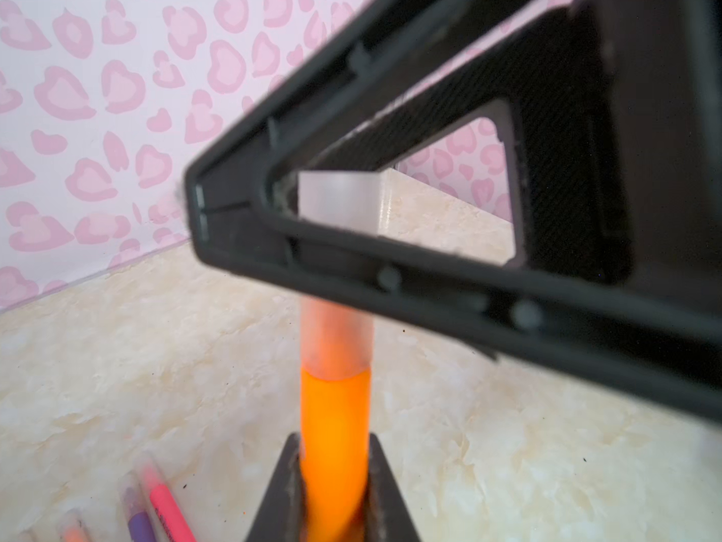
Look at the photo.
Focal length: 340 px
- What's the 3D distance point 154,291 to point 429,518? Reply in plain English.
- I'd say 17.2 in.
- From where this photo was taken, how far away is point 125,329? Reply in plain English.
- Roughly 16.9 in from the viewpoint.
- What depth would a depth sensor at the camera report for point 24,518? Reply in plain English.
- Roughly 10.7 in from the viewpoint.
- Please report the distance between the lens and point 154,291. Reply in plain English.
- The depth is 18.9 in.
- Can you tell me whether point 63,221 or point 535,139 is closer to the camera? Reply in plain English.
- Point 535,139 is nearer.
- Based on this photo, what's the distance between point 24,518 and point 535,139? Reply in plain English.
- Approximately 17.3 in.
